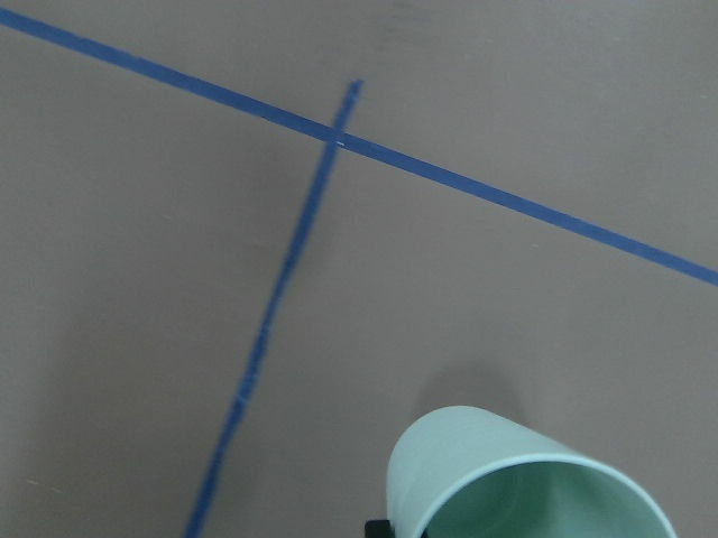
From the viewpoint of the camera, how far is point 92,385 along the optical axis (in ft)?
1.05

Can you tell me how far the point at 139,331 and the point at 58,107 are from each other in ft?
0.47

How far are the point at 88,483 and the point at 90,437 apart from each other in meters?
0.03

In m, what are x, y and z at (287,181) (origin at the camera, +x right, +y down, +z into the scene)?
(-0.045, -0.058, 0.331)

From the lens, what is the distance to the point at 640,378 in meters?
0.37

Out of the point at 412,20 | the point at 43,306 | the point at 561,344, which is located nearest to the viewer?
the point at 43,306

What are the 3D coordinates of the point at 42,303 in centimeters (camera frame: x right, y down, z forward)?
(-19.2, 1.9, 31.5)

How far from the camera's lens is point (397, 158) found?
13.35 inches

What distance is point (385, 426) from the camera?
0.35 m

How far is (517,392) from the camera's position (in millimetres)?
360

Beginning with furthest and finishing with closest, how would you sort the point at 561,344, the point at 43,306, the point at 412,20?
the point at 561,344, the point at 412,20, the point at 43,306

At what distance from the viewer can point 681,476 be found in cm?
38.2

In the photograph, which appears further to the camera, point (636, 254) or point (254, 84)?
point (636, 254)

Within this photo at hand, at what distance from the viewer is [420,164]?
0.34 meters

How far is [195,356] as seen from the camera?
328 millimetres

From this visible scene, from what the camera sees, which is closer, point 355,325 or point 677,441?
point 355,325

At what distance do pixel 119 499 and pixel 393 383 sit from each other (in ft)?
0.61

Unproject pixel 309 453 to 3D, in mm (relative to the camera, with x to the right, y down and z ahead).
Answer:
(-33, 118, 341)

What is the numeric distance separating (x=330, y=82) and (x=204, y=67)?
7.7 cm

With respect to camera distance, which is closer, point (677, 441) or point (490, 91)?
point (490, 91)

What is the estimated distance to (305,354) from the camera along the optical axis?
0.34 metres

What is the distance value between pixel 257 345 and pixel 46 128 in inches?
7.14

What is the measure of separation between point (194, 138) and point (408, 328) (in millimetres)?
182
